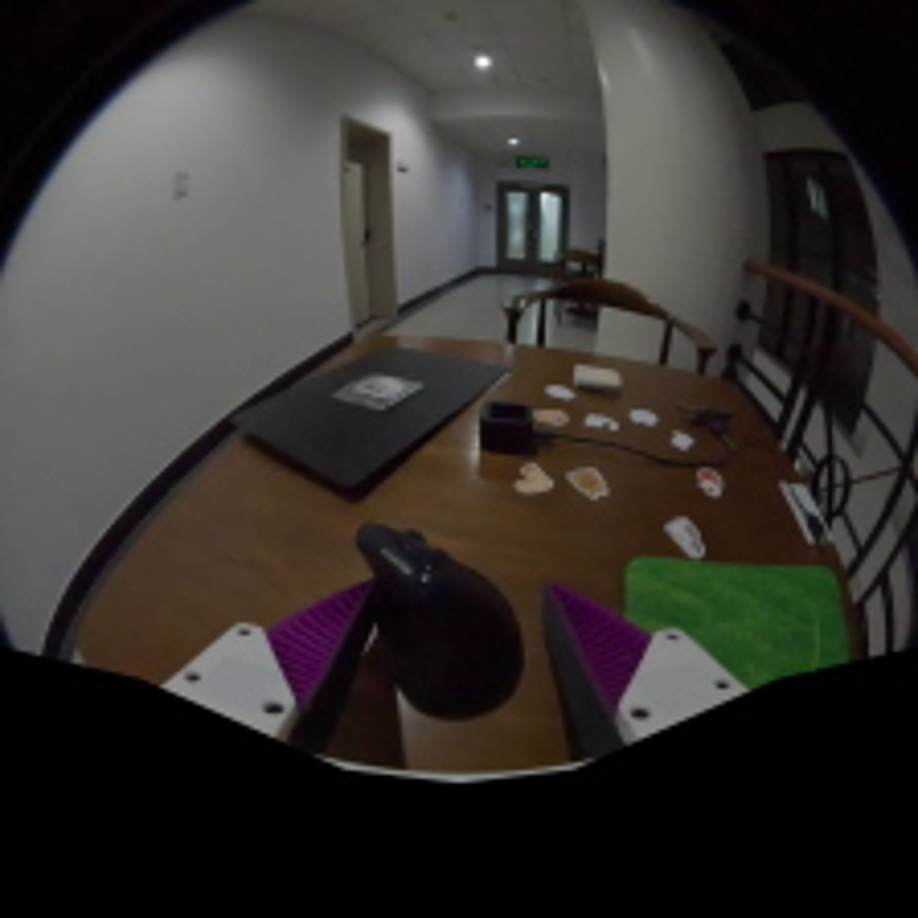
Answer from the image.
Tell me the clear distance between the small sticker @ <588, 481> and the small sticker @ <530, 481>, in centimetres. around 1.7 cm
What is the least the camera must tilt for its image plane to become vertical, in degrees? around 36°
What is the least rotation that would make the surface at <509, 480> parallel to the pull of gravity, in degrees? around 90°
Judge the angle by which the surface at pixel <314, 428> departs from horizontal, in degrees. around 0°
